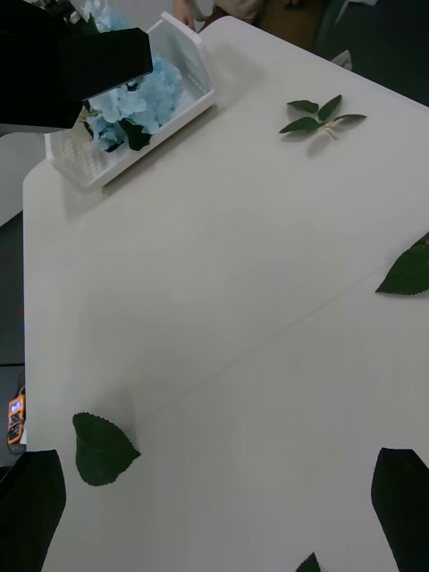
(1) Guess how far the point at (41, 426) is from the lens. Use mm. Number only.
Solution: 514
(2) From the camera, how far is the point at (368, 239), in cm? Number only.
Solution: 41.2
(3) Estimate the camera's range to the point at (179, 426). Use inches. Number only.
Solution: 16.1
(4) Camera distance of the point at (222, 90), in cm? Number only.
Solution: 73.5
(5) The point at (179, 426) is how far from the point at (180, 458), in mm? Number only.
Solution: 34
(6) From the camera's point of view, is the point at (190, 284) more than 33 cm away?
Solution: Yes.
